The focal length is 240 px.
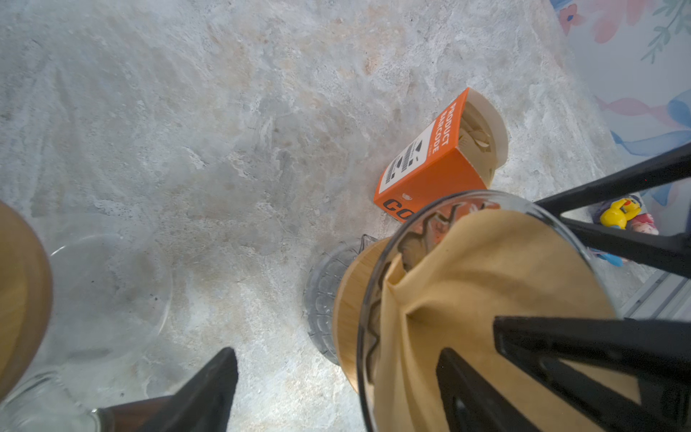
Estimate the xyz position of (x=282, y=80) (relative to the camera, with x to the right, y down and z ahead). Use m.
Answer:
(-0.062, -0.142, 0.261)

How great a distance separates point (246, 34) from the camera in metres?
0.257

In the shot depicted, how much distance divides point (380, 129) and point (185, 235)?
0.227m

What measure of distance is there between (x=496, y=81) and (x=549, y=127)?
107 mm

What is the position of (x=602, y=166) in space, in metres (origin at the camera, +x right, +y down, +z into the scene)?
(0.417, -0.081, 0.384)

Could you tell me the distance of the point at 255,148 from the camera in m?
0.243

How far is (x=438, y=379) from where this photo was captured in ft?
0.304

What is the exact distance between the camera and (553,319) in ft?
0.249

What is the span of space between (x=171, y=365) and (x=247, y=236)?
115 millimetres

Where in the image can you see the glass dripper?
(430, 209)

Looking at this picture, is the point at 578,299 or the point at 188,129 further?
the point at 188,129

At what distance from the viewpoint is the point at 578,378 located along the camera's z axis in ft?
0.252

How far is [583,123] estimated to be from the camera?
38.7 cm

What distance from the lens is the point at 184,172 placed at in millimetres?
223

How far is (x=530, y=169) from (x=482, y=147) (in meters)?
0.205

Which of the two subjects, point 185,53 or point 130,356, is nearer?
point 130,356

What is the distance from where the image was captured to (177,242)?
0.700 ft

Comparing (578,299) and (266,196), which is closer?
(578,299)
